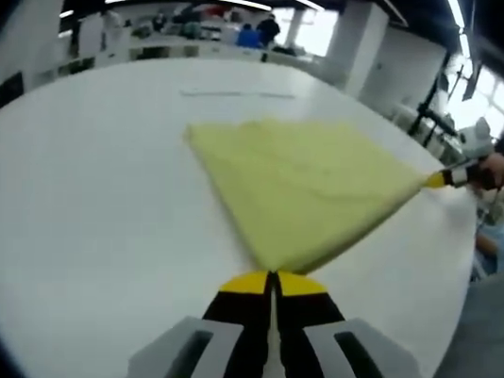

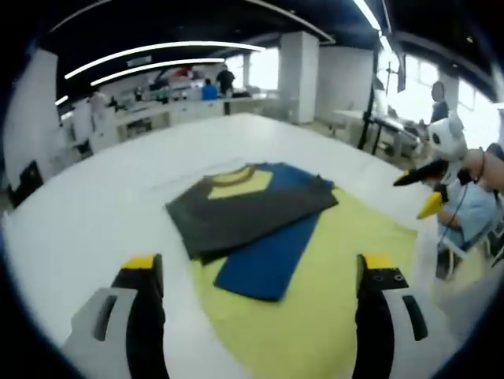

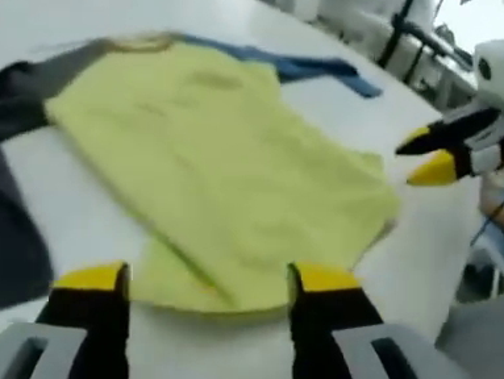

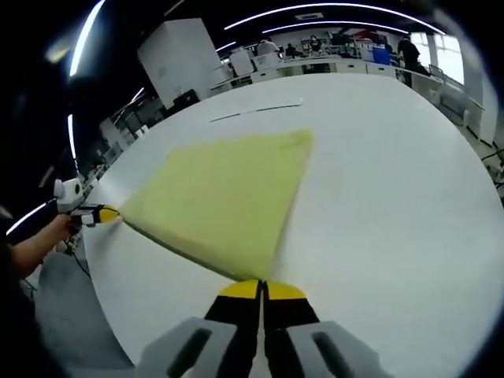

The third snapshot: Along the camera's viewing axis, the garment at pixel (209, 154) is 9.6 inches out.
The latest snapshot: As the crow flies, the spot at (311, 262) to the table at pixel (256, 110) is 16.4 inches.
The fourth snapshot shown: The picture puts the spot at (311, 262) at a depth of 4.8 inches.
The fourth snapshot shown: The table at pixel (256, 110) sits 16.0 inches from the camera.
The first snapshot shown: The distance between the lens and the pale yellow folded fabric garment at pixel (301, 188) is 8.2 inches.
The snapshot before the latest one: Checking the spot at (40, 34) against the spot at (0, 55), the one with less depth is the spot at (0, 55).
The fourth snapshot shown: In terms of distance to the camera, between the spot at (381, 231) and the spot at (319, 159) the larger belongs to the spot at (319, 159).
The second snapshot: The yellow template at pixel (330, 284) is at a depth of 7.0 inches.
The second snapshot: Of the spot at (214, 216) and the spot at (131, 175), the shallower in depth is the spot at (214, 216).
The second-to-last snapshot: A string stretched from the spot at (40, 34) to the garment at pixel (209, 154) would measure 15.3 inches.
